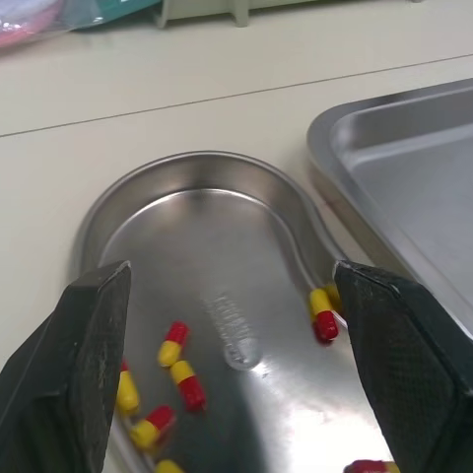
1. Need depth of the tray at (227,245) from the camera. Give it in inches. Reply in plain English.
7.3 in, roughly.
2. Checking: how far is the red-yellow capsule at (151,429) from my camera right now in inches? Reply in plain English.
Close to 5.2 in.
3. What is the maximum extent of the red-yellow capsule at (151,429) in inches? Reply in plain English.
Best guess, 0.7 in.
